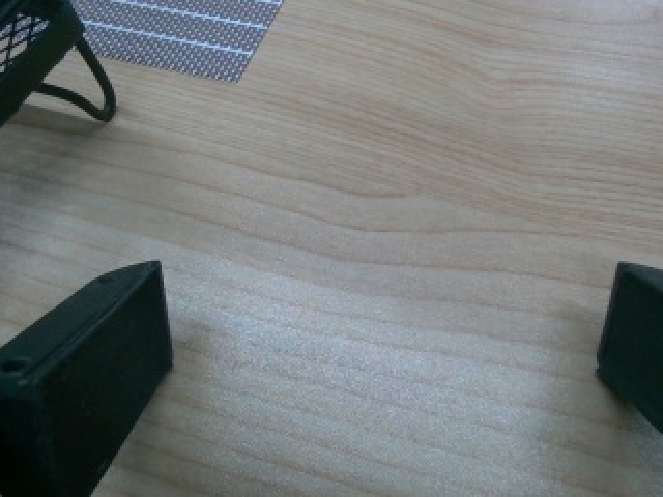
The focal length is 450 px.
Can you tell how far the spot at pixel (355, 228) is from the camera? 4.4 inches
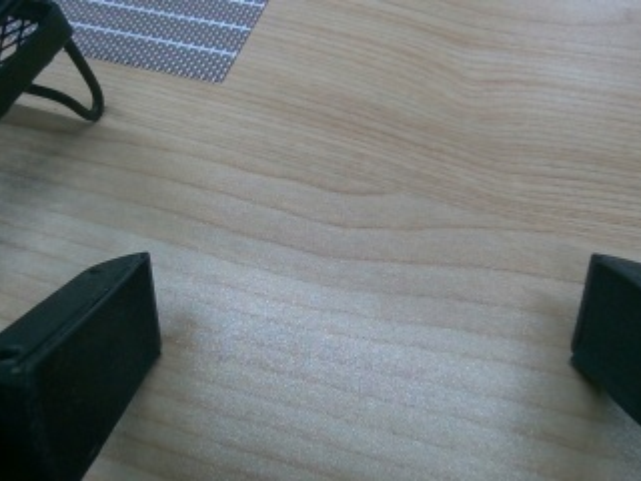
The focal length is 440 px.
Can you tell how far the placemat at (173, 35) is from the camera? 5.6 inches
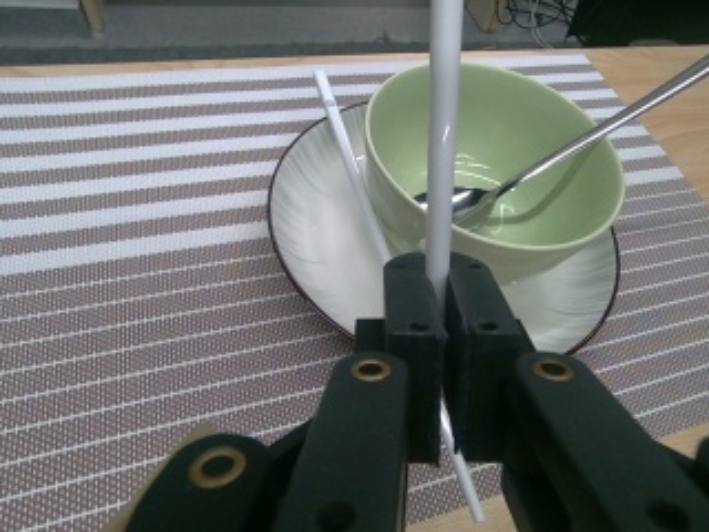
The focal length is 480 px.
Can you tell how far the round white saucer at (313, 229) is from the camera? 10.0 inches
